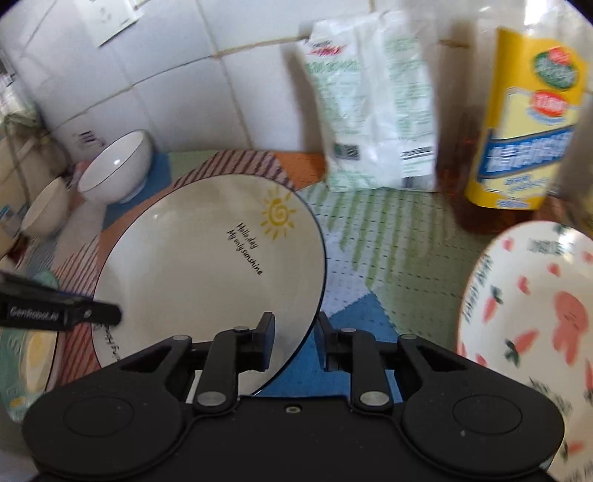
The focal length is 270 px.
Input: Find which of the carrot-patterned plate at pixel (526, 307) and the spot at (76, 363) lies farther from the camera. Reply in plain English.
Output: The spot at (76, 363) is further.
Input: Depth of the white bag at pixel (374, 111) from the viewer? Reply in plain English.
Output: 6.6 in.
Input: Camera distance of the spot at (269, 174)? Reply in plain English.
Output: About 11.0 in.
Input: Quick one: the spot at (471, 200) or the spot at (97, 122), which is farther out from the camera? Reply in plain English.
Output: Farther: the spot at (97, 122)
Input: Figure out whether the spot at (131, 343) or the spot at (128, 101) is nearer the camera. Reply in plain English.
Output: That's the spot at (131, 343).
